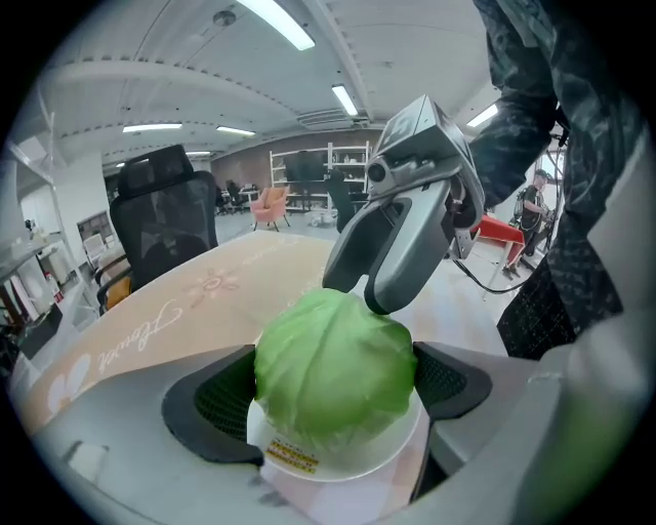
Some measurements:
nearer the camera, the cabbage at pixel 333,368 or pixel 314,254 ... the cabbage at pixel 333,368
